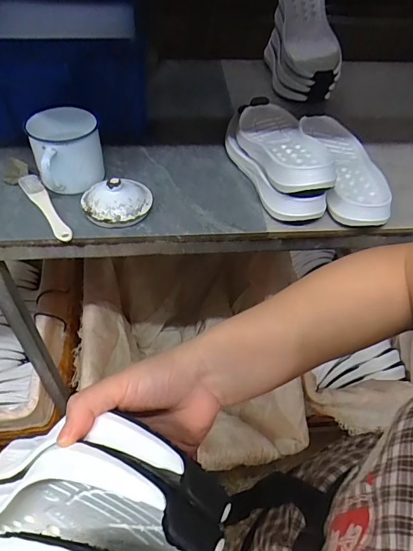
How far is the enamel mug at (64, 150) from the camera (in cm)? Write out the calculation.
Edge pixels: (64, 106), (64, 195)
Real size across the view ≈ 13.4 cm
Size in pixels = 195 − 106 = 89 px
Focal length ≈ 410 px
Depth = focal length × real size ÷ size in pixels = 410 × 13.4 ÷ 89 = 61.7 cm
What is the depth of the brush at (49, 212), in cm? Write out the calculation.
Edge pixels: (24, 175), (70, 241)
Real size across the view ≈ 11.8 cm
Size in pixels = √((70 − 24)² + (241 − 175)²) = 80 px
Depth = focal length × real size ÷ size in pixels = 410 × 11.8 ÷ 80 = 60.5 cm
